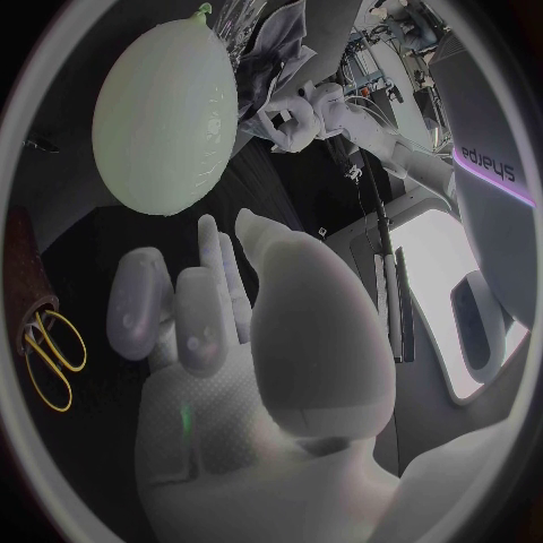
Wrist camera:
Where along the depth axis is point x=396, y=351, counting from the camera? Report lengths in metres. A rough figure will do. 0.4 m
How far is point x=310, y=190 to point x=238, y=174? Report lengths in metres. A rough figure will do. 1.7 m
Is the gap between the camera and point x=309, y=210 smaller than 2 m? No
I want to know how far point x=238, y=174 is from the camera. Report lengths in metres. A rough figure will do. 1.4 m
